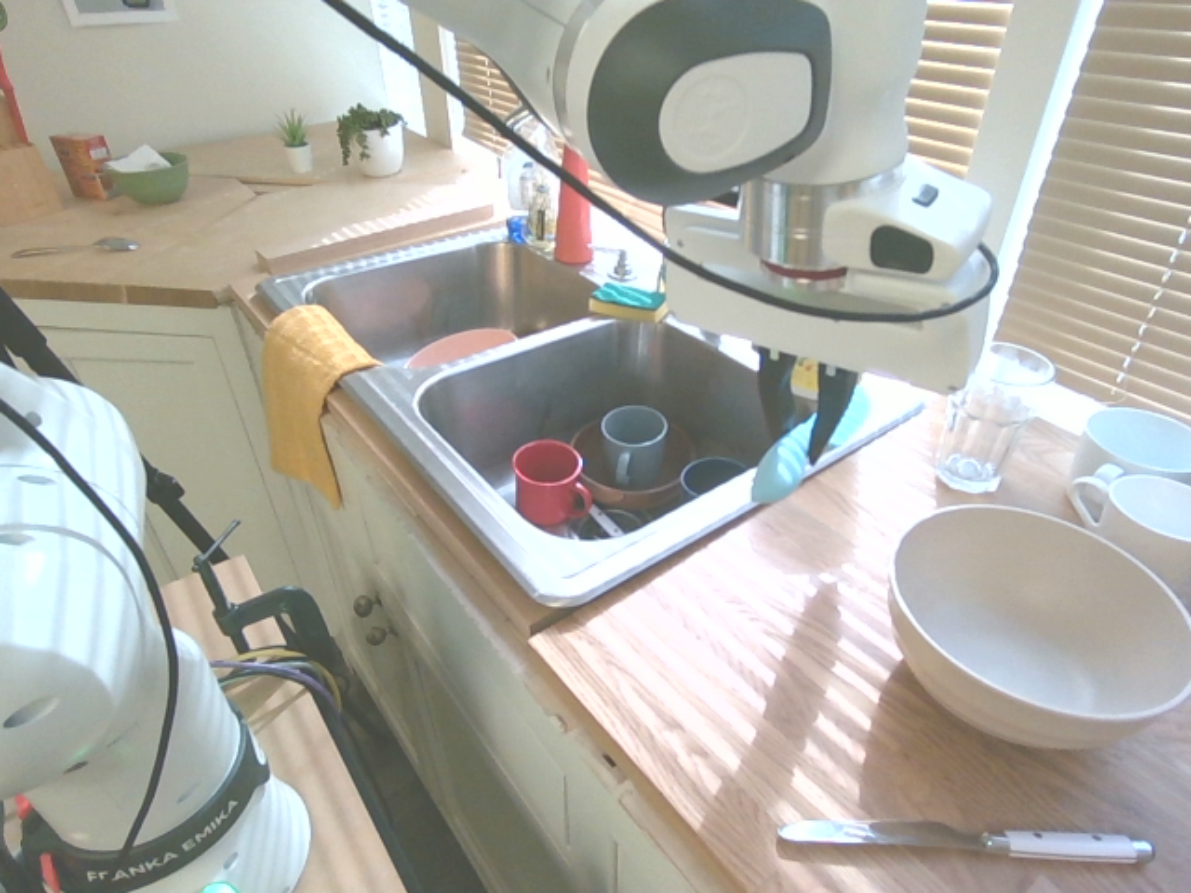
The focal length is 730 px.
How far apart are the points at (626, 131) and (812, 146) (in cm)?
10.1
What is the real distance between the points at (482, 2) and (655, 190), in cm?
13.8
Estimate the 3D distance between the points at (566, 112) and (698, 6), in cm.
7.4
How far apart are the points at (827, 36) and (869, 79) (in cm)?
3.9
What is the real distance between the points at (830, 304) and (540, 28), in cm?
21.4
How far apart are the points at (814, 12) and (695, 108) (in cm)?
6.1
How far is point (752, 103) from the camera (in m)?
0.301
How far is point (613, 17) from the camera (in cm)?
29.1
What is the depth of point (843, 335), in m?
0.430
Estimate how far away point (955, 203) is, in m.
0.362
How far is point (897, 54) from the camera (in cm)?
32.4
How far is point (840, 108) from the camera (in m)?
0.334
